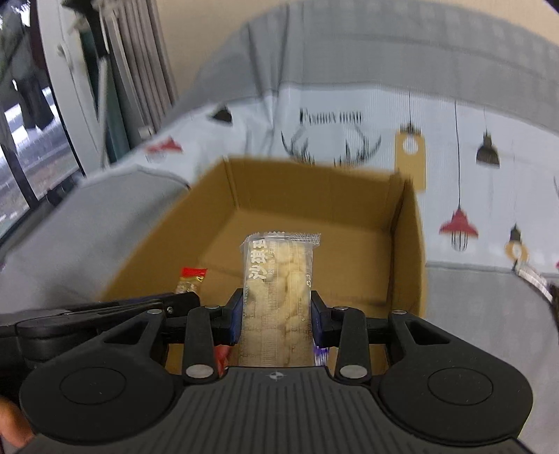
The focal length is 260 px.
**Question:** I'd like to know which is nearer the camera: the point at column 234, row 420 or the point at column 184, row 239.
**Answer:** point at column 234, row 420

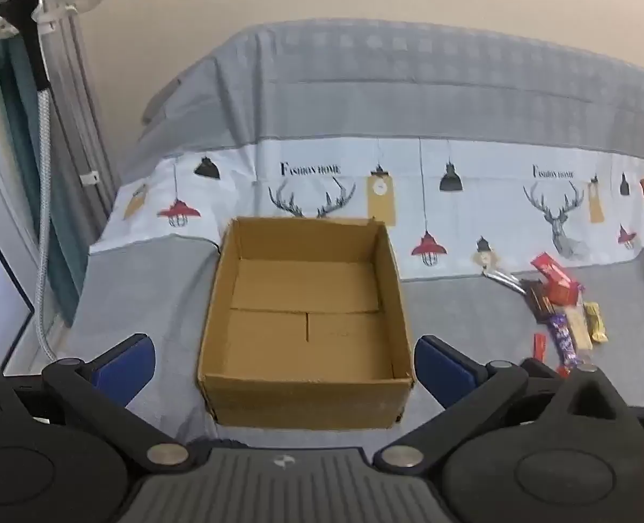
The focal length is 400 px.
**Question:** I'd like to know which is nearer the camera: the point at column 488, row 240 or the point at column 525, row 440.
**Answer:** point at column 525, row 440

